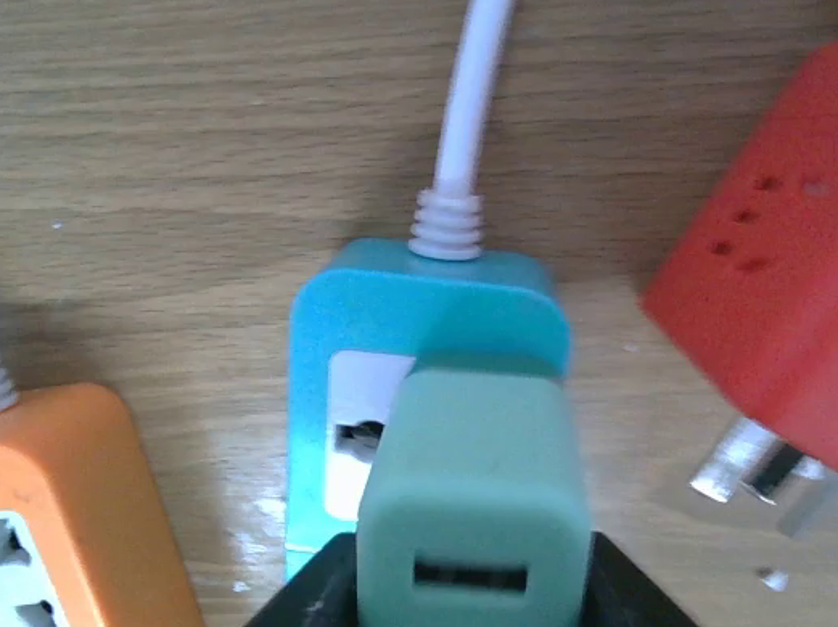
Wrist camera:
- From the camera's view, which side of the pale green plug faces away from the red cube adapter, left or right, so a sideways reach there won't hit the red cube adapter?
1) left 2) right
- 1
- If each half of the frame held a separate inventory, which half's inventory, right or left, would contain the red cube adapter?
1) right 2) left
- 1
- If this photo were flipped upside down, would the red cube adapter appear below the pale green plug?
1) no 2) yes
- 2
